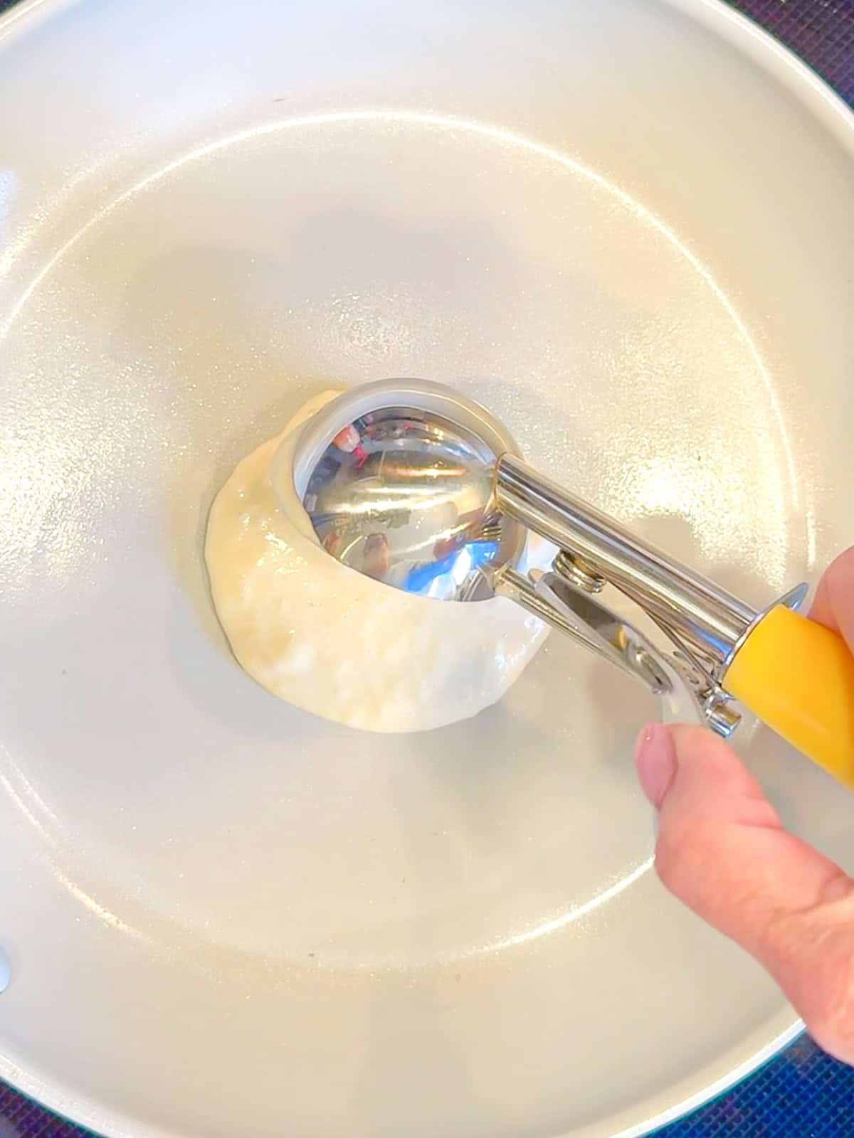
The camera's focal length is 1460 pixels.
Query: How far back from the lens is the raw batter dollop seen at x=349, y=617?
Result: Maybe 37.6 centimetres.
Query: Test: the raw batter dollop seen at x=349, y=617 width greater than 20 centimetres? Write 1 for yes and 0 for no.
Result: 0
